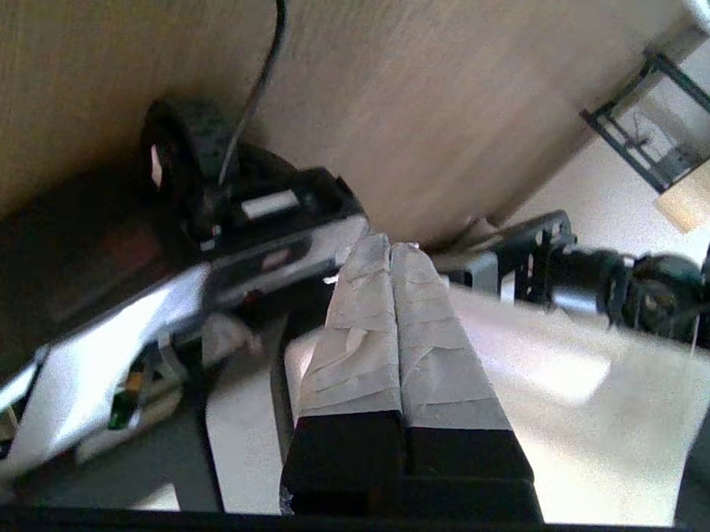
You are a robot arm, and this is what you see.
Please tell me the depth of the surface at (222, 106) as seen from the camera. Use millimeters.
614mm

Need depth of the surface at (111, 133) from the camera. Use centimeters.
52.6cm

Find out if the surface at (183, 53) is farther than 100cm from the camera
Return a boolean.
false

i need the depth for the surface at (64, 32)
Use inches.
16.3in

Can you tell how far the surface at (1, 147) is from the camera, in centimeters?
44.8cm

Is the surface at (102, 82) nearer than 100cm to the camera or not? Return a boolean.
true

